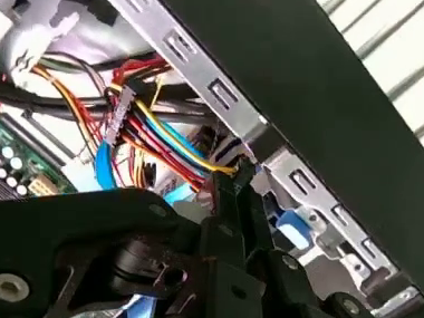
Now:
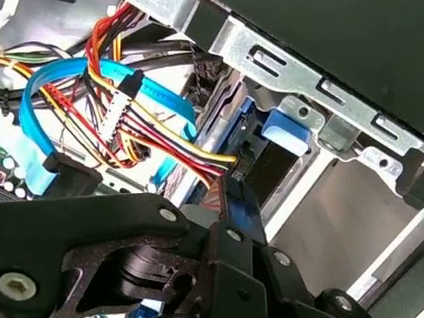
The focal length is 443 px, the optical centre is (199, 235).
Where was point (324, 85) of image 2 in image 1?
[336, 209]
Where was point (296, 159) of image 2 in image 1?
[294, 247]
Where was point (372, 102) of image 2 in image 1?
[365, 229]
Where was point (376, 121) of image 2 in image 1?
[364, 242]
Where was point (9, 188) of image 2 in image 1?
[1, 174]
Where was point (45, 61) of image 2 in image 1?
[71, 72]
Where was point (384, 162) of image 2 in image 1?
[358, 266]
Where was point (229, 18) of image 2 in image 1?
[284, 145]
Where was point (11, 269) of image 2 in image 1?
on the gripper
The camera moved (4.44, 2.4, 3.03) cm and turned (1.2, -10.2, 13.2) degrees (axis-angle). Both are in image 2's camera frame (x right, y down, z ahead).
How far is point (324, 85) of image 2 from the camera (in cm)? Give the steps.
In image 1: (336, 209)
Lens distortion: small
Corrected for the turn = (336, 209) rotated by (-1.2, 10.2, -13.2) degrees = (418, 174)
Disparity in x = 418 - 324 = 94 px
Pixels from centre = 418 - 199 = 219 px
Depth = (focal length * move right - pixels from centre * move ahead) / disparity = (443 * 4.44 - 219 * 3.03) / 94 = (1966.92 - 663.57) / 94 = 1303.35 / 94 = 13.9 cm
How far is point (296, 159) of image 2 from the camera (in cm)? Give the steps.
In image 1: (294, 247)
Lens distortion: small
Corrected for the turn = (294, 247) rotated by (-1.2, 10.2, -13.2) degrees = (381, 224)
Disparity in x = 381 - 296 = 85 px
Pixels from centre = 381 - 199 = 182 px
Depth = (focal length * move right - pixels from centre * move ahead) / disparity = (443 * 4.44 - 182 * 3.03) / 85 = (1966.92 - 551.46) / 85 = 1415.46 / 85 = 16.7 cm
